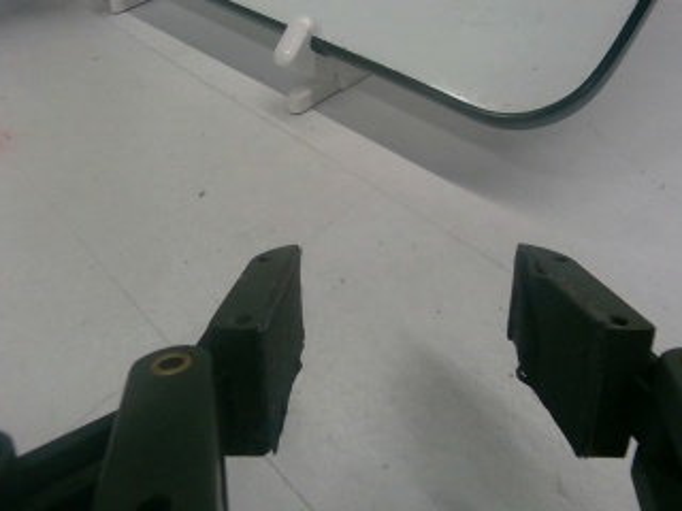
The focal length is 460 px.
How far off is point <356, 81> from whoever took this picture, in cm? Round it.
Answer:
22 cm.
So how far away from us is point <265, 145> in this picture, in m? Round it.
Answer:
0.20 m.
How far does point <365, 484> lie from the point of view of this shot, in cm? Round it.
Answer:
12 cm.
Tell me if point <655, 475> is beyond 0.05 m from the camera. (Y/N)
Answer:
Y.
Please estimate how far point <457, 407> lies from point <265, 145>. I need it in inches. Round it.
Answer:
5 in.
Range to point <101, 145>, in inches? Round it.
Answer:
8 in.
